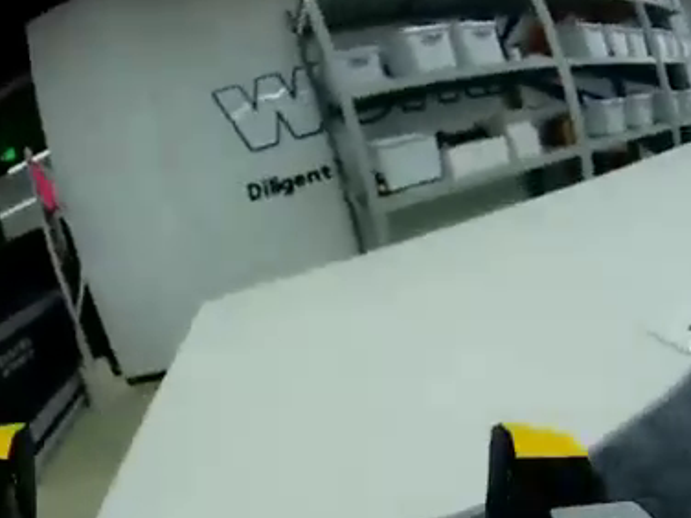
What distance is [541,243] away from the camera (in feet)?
1.79

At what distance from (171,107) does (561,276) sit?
2295 mm

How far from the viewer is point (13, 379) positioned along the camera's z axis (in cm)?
120.7

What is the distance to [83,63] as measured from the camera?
1.76 meters

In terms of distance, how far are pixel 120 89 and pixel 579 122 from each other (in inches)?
110.09

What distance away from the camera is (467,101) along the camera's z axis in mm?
2526

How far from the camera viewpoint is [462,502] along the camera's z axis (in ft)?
0.58

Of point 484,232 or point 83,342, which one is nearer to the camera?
point 484,232

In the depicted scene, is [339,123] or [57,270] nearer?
[57,270]

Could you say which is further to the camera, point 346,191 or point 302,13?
point 346,191

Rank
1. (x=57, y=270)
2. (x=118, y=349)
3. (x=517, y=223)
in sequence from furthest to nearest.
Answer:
(x=118, y=349) → (x=57, y=270) → (x=517, y=223)

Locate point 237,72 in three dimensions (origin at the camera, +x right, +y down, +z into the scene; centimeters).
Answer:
(-61.3, -115.4, 215.7)

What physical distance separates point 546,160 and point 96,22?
2.87 meters

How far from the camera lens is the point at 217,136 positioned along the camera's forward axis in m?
2.18

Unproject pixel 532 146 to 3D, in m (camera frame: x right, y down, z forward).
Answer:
(1.256, -0.714, 2.296)

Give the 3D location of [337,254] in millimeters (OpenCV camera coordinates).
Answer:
(-51, -29, 2447)

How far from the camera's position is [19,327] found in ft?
4.44

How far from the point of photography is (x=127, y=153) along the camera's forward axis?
1.93m

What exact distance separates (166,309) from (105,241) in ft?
1.79

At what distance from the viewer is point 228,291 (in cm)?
230.0

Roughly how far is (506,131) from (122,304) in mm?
2608

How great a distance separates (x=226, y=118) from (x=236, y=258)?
85.6 cm

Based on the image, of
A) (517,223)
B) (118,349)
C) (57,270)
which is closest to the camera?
(517,223)
